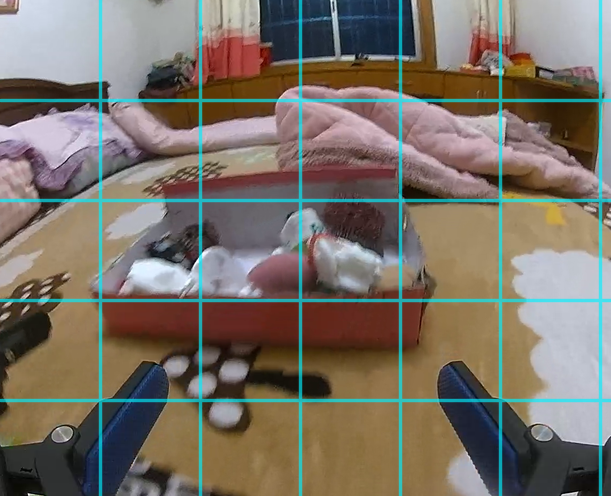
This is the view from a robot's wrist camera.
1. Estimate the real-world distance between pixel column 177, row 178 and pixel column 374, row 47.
239.5 cm or so.
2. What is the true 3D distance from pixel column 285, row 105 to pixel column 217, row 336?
I'd say 46.4 cm.
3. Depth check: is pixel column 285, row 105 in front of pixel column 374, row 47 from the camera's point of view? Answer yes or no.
yes
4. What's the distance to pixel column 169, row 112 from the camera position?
229.2 cm, roughly.
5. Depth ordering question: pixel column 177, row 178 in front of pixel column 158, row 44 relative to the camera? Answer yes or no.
yes
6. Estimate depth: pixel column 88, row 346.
Depth: 24.6 cm.
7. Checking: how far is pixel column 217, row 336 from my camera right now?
Around 23.9 cm.
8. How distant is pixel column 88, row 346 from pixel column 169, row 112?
~251.5 cm
